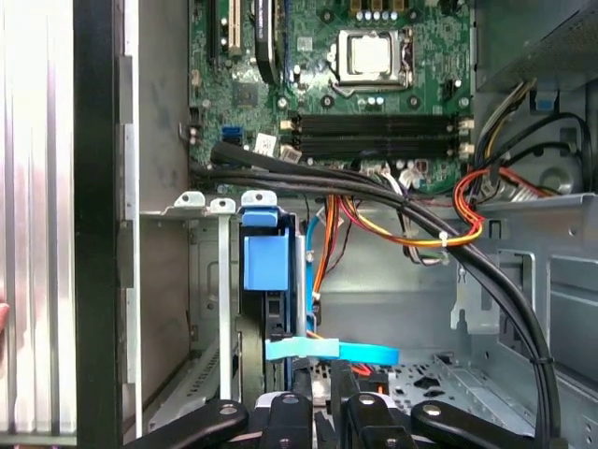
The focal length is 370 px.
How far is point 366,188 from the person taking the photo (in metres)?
0.256

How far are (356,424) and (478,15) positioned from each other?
35.6 cm

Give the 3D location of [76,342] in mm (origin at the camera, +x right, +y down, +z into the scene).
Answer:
(-100, 51, 164)

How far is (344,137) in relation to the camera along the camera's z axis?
0.316 metres

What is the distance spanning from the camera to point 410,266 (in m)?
0.338

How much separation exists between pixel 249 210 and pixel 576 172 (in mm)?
310

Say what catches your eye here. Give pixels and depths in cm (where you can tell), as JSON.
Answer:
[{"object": "light-blue flat cable", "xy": [332, 352]}, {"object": "disk", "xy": [263, 266], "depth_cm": 18.0}]

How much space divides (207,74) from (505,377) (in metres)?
0.341

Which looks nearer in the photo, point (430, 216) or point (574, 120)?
point (430, 216)

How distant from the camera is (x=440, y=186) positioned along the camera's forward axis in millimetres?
320

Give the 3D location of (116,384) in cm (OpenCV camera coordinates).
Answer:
(-8.3, 7.0, 16.5)

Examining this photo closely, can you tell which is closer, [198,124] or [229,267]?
[229,267]

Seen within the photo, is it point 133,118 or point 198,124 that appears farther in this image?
point 198,124

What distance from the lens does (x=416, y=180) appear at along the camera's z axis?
1.024 feet

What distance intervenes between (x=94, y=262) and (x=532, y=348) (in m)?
0.231

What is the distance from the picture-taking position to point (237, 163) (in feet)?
0.849

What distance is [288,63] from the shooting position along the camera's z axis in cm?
31.7

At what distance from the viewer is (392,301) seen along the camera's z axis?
33.7cm
